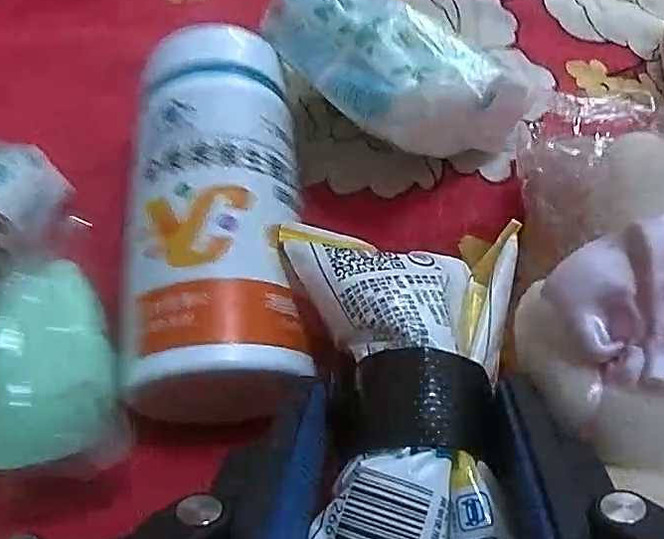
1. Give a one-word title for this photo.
Grasping
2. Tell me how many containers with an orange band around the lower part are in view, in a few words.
just one
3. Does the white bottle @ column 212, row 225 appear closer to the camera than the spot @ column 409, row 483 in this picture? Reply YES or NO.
NO
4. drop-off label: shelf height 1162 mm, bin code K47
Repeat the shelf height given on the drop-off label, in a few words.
1162 mm
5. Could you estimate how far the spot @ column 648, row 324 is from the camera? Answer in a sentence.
Seen from the camera, the spot @ column 648, row 324 lies at a depth of 0.106 m.
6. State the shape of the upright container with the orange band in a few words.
roughly cylindrical
